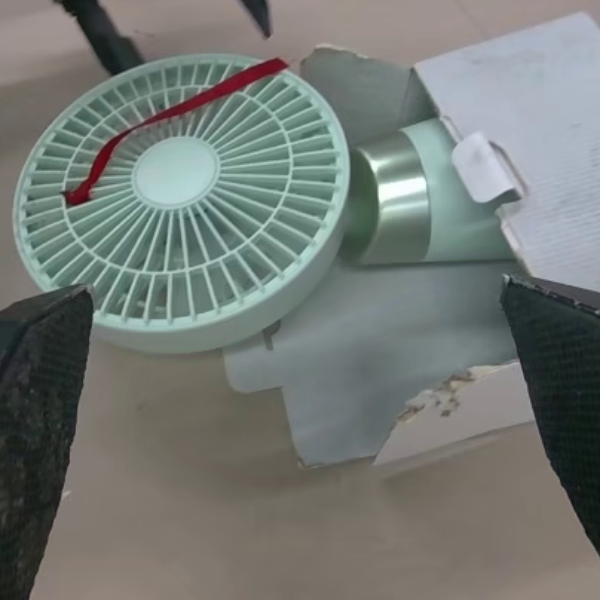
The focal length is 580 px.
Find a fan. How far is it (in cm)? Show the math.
Pixel: (205, 235)
Endpoints: (15, 204), (343, 204)
Apparent size = 343 − 15 = 328 px
Actual size ≈ 13.0 cm
Distance from the camera = focal length × actual size ÷ apparent size = 580 × 13.0 ÷ 328 = 23.0 cm
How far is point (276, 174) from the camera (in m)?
0.220
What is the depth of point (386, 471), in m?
0.230
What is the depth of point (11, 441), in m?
0.066
